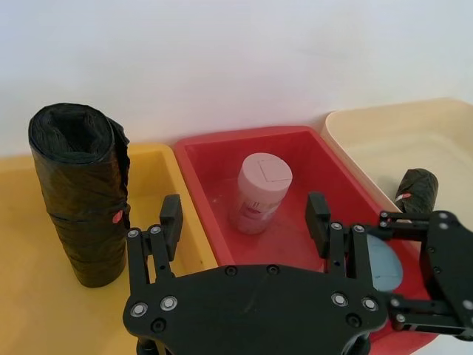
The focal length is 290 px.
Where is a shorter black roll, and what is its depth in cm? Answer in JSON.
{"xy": [417, 189], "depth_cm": 40.1}
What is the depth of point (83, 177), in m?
0.148
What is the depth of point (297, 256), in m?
0.332
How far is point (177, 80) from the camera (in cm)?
25.4
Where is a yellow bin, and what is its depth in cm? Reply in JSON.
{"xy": [29, 296], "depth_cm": 23.2}
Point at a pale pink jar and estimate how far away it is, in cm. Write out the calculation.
Position in the image: (261, 191)
Endpoints: (238, 187), (281, 201)
Size in pixels = √((281 − 238)² + (201 − 187)²) = 45 px
Physical size ≈ 4.5 cm
Distance from the camera = focal length × physical size / size in pixels = 290 × 4.5 / 45 = 29.0 cm
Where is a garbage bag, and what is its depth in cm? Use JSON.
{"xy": [82, 200], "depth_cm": 16.1}
